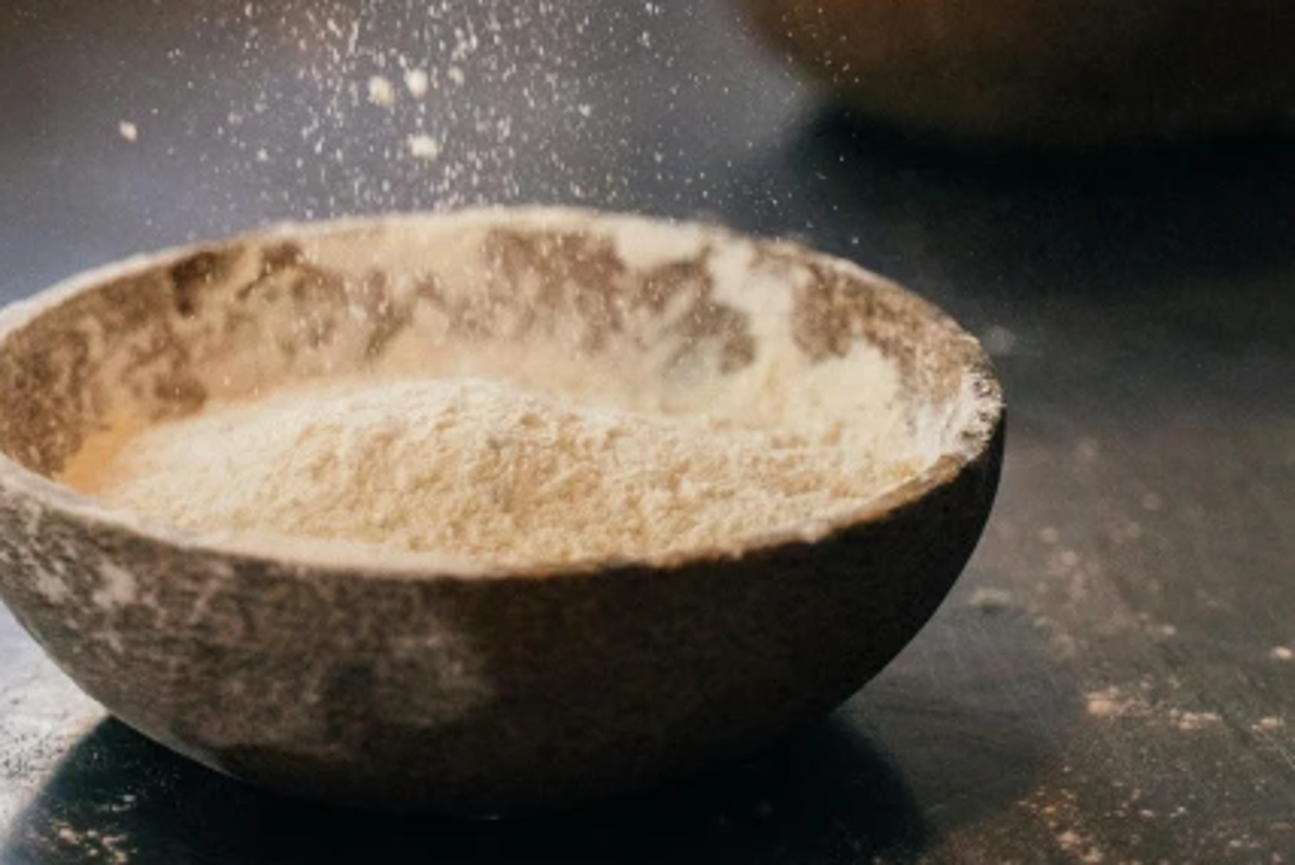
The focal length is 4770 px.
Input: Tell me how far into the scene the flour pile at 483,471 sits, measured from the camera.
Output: The camera is 61.9 cm from the flour pile at 483,471.
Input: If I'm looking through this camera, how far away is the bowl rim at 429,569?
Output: Roughly 57.4 cm.
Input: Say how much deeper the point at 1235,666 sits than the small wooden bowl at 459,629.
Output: Looks like 9.5 cm.
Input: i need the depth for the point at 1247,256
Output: The depth is 84.4 cm.
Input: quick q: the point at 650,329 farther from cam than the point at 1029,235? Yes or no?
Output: no
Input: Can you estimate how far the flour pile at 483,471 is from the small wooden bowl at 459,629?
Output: approx 4.5 cm
